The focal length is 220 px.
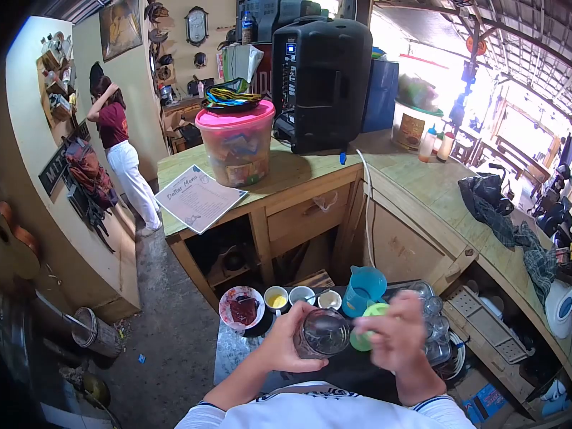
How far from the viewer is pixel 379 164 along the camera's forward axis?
832mm

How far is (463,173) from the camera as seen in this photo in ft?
2.64

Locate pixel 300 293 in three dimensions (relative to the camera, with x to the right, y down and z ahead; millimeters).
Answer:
(47, 282, 756)

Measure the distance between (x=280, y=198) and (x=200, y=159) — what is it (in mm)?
434

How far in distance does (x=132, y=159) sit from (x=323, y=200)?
1.70 m

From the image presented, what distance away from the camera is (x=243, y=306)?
0.69 metres

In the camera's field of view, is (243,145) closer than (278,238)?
Yes

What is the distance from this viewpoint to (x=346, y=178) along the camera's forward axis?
87.0 centimetres

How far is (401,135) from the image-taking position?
920 millimetres

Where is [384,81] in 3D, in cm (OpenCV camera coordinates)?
(54.6, -76.6, 100.3)

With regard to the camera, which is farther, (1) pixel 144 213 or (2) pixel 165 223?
(1) pixel 144 213

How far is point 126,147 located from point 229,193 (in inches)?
61.56

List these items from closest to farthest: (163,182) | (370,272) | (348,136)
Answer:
(370,272)
(163,182)
(348,136)

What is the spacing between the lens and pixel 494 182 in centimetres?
61.3

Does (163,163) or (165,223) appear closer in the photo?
(165,223)

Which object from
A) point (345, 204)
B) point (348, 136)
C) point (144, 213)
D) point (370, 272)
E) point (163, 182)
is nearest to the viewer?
point (370, 272)

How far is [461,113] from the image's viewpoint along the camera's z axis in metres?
2.69

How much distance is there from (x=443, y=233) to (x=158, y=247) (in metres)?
2.25

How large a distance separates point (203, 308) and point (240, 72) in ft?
5.44

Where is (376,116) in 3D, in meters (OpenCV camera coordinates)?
(0.501, -0.558, 1.080)

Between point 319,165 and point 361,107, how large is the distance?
305mm

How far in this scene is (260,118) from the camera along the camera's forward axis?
1.918ft

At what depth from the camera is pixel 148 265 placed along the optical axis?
5.851ft
